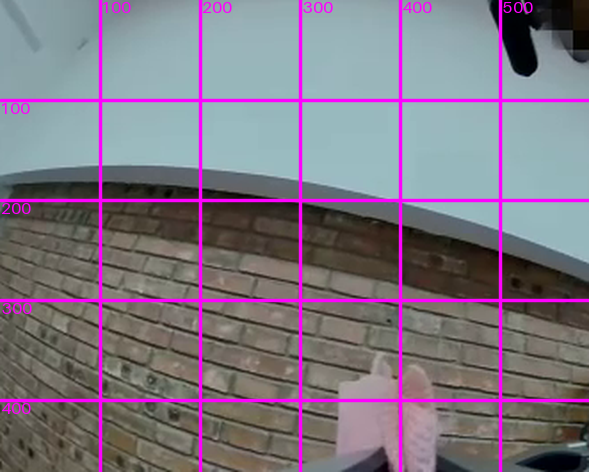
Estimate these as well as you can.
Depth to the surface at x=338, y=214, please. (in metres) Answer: 0.76 m
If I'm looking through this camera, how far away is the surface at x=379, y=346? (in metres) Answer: 0.57 m
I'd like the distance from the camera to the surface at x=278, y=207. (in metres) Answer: 0.81 m
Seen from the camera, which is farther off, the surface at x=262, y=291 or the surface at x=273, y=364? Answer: the surface at x=262, y=291
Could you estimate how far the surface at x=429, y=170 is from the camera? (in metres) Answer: 0.60 m
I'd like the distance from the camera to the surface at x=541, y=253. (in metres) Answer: 0.49 m
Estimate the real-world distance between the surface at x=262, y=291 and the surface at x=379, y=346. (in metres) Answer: 0.33 m
